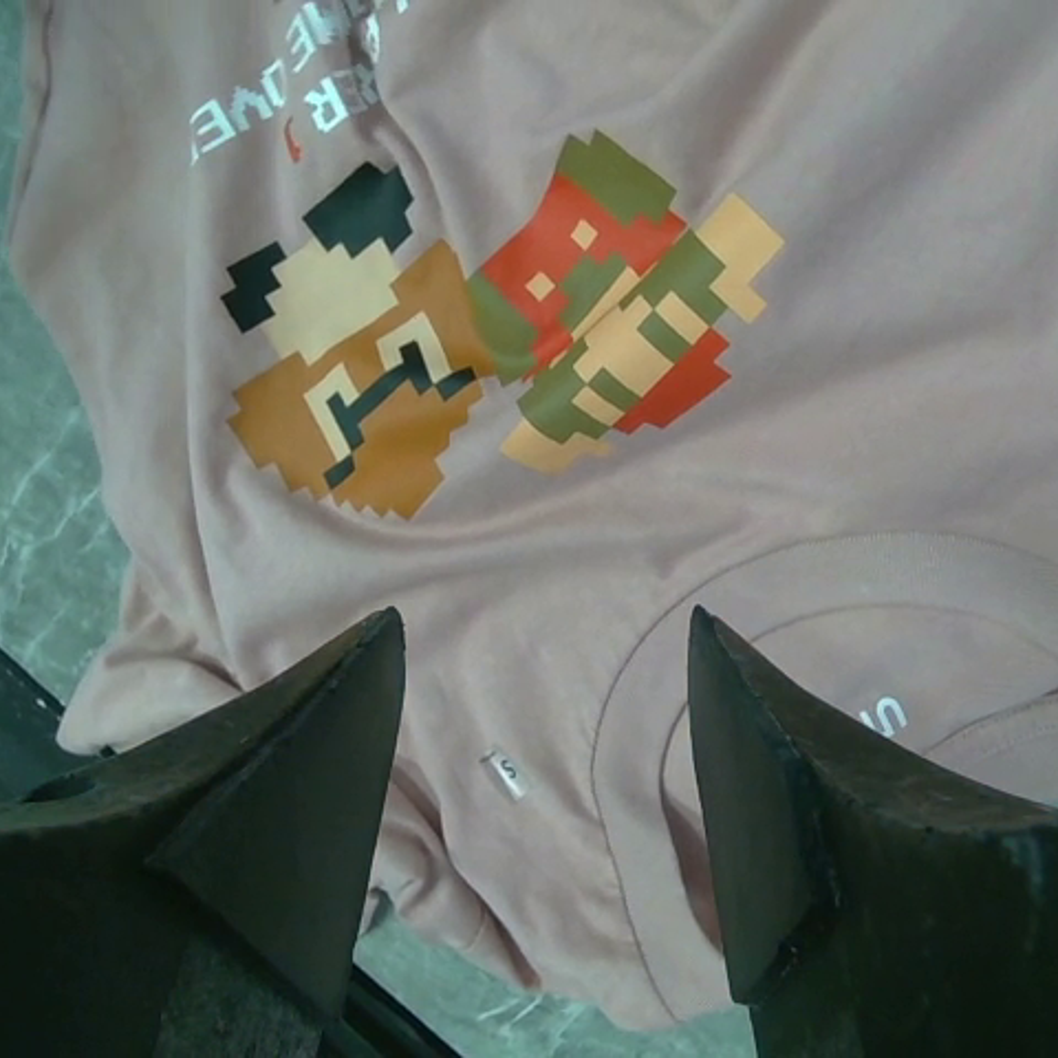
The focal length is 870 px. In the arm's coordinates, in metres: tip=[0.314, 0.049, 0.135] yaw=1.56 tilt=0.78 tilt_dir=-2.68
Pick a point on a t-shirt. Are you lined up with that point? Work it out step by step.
T-shirt: at (543, 329)
Where the gripper would land if it went straight down: (732, 510)
Error right in the picture ≈ -0.060 m
Error up in the picture ≈ 0.053 m
Picture right, in the arm's axes = (cos(yaw), sin(yaw)) = (cos(1.56), sin(1.56)) = (0.011, 1.000)
Picture up, in the arm's axes = (-sin(yaw), cos(yaw)) = (-1.000, 0.011)
Move = error right × picture right + error up × picture up = -0.060 × (0.011, 1.000) + 0.053 × (-1.000, 0.011) = (-0.054, -0.059) m
New position = tip + move = (0.314, 0.049) + (-0.054, -0.059) = (0.260, -0.010) m
Length of the move = √((-0.054)² + (-0.059)²) = 0.080 m
Lined up (within 0.02 m)? 0.080 ≥ 0.02, so no
